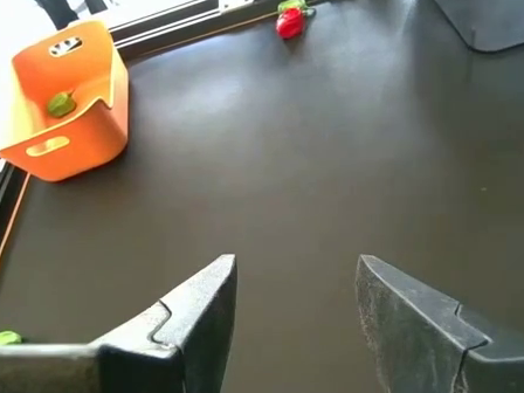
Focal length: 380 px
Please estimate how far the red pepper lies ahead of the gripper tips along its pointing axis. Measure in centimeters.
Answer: ~41.7 cm.
